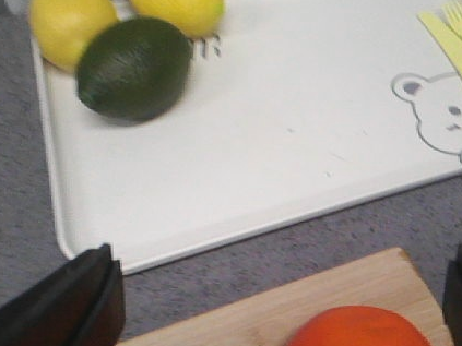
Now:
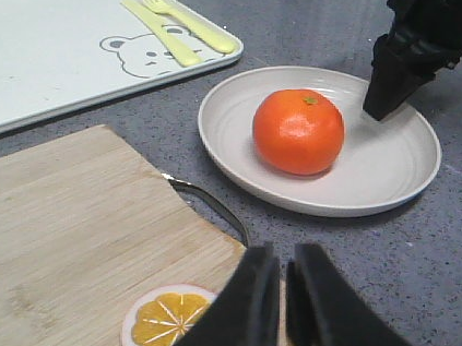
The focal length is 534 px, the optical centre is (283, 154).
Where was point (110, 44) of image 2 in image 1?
[404, 87]
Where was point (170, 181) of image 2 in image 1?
out of view
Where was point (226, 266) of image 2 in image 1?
out of view
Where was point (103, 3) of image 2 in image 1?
[395, 15]
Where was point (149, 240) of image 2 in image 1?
out of view
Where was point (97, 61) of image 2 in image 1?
[388, 116]
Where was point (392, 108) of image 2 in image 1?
out of view
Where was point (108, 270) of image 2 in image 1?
out of view
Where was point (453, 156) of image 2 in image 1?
out of view
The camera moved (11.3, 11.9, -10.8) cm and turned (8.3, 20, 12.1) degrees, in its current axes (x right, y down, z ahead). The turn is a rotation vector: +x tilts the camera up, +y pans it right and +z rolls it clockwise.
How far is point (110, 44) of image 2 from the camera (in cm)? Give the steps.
In image 1: (404, 87)
Lens distortion: small
Corrected for the turn = (404, 87) rotated by (-8.3, -20, -12.1) degrees = (208, 162)
Disparity in y = 162 - 44 = 118 px
Pixels from centre = 162 - 154 = 8 px
Depth = (focal length * move down - pixels from centre * move ahead) / disparity = (534 * 11.9 - 8 * (-10.8)) / 118 = (6354.6 - (-86.4)) / 118 = 6441 / 118 = 54.6 cm
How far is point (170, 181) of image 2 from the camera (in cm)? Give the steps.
In image 1: out of view, so can't triangulate
Estimated depth: about 39.6 cm
